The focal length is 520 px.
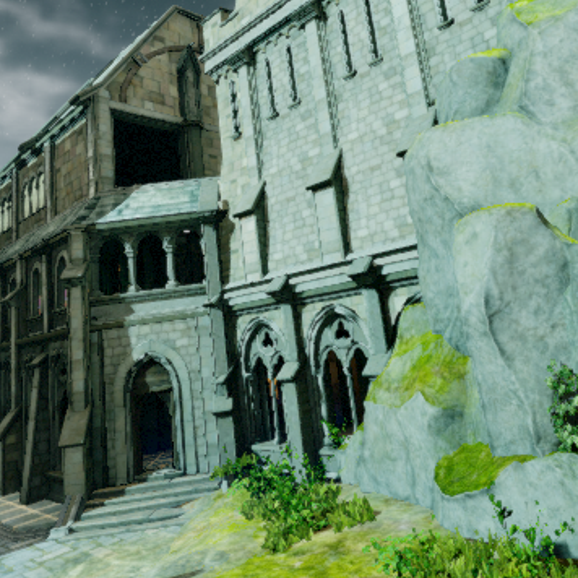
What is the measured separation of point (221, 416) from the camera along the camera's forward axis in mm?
17511

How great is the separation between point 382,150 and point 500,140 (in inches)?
172

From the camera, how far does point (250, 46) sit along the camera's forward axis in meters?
17.6

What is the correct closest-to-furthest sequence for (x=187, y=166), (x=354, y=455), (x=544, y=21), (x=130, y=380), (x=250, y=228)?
(x=544, y=21)
(x=354, y=455)
(x=250, y=228)
(x=130, y=380)
(x=187, y=166)

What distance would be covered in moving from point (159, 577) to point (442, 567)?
536cm

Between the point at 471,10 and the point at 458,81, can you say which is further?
the point at 471,10

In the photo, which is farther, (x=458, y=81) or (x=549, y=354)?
(x=458, y=81)

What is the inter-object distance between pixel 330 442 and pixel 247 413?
3.53 meters

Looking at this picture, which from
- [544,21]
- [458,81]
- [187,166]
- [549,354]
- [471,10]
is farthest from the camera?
[187,166]

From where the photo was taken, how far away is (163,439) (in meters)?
22.7

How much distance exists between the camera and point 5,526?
17354 millimetres

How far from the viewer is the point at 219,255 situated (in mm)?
18420

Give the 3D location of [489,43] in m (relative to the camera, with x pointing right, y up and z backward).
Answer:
(4.84, 5.95, -11.54)

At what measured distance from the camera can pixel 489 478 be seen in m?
9.04

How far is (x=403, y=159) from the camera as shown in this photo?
1268cm

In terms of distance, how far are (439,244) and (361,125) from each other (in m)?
5.16

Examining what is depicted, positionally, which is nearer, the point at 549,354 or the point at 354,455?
the point at 549,354

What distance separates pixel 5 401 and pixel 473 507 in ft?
67.7

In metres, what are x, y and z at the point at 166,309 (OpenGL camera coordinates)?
(-4.23, -0.55, -18.70)

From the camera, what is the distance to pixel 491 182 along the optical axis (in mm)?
9762

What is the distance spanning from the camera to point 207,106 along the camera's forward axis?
24.5m

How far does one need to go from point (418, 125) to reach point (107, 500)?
14339 mm

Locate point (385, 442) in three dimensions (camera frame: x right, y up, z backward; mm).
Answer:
(2106, -3170, -11667)
